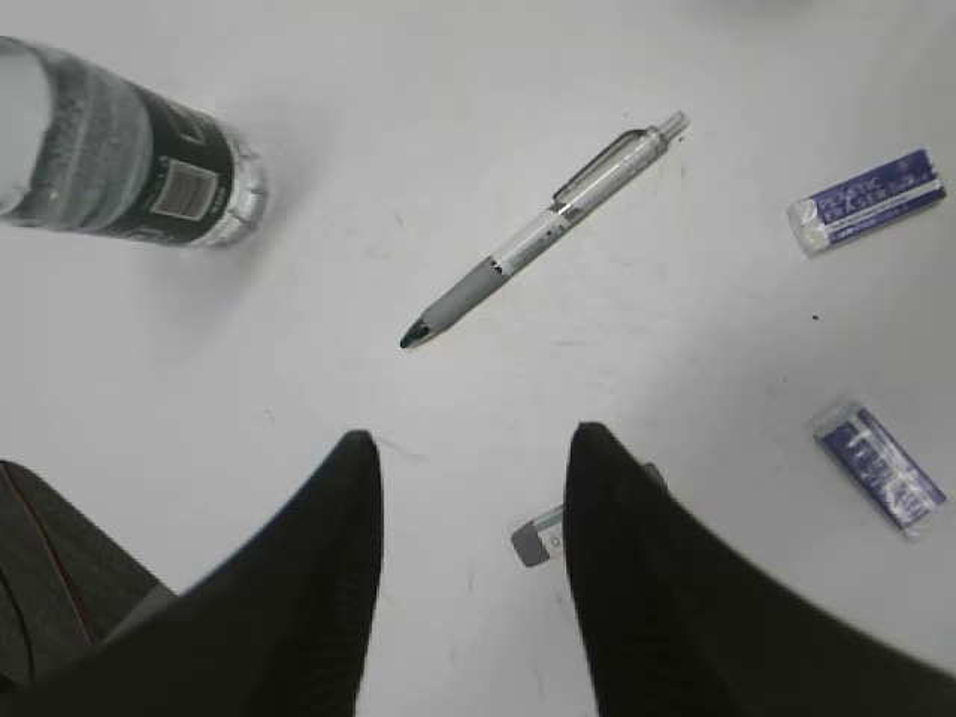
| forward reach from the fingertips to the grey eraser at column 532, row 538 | 0.131 m |
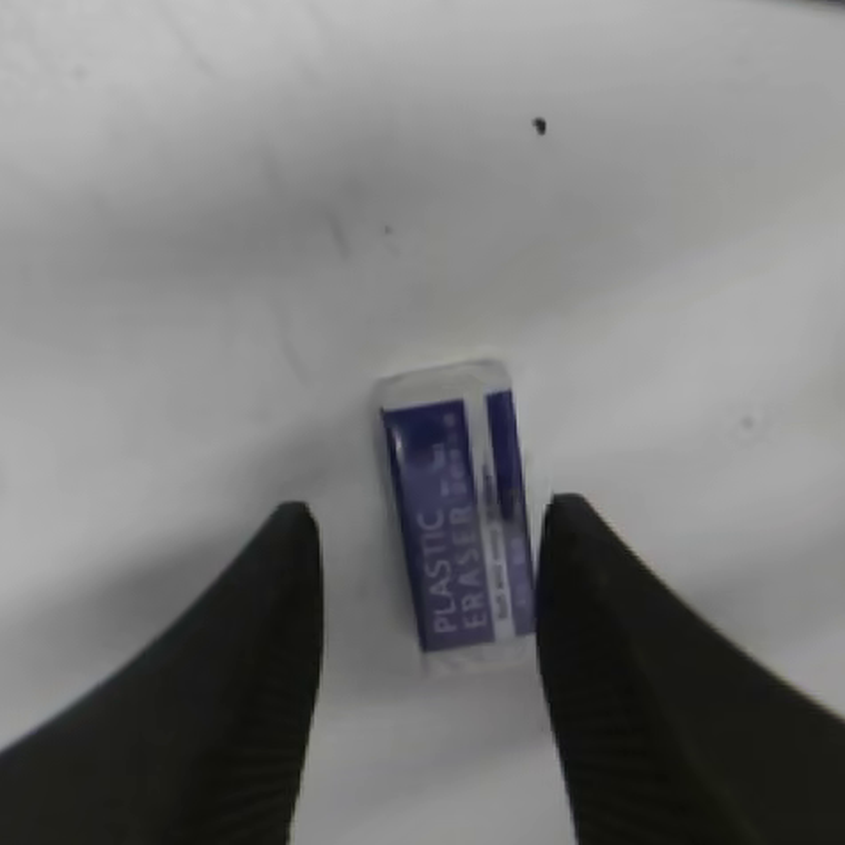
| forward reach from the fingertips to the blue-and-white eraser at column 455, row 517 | 0.010 m |
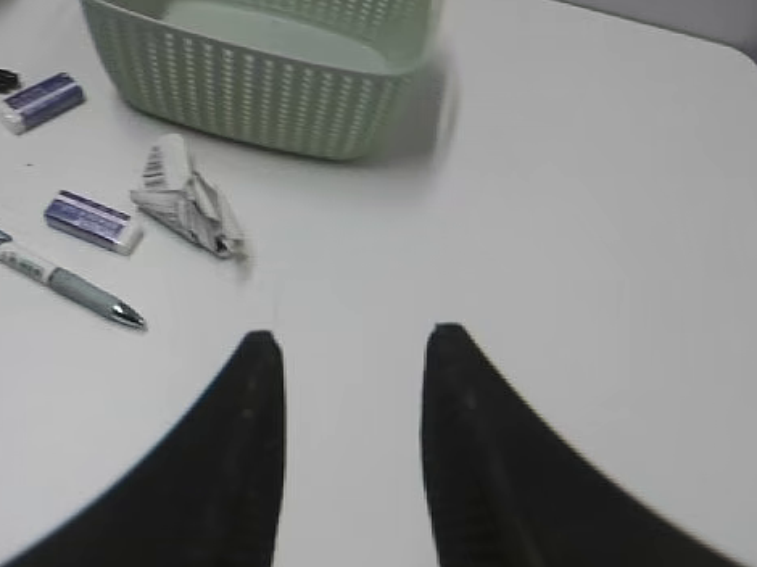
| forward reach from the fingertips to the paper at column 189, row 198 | 0.306 m |
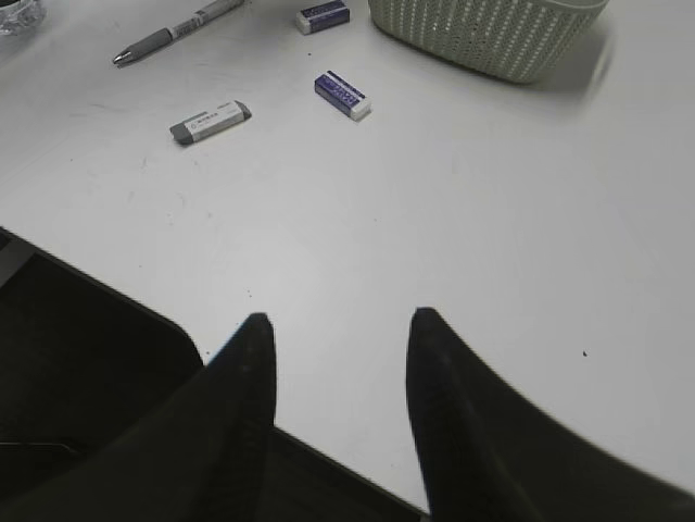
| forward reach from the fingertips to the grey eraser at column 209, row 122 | 0.318 m |
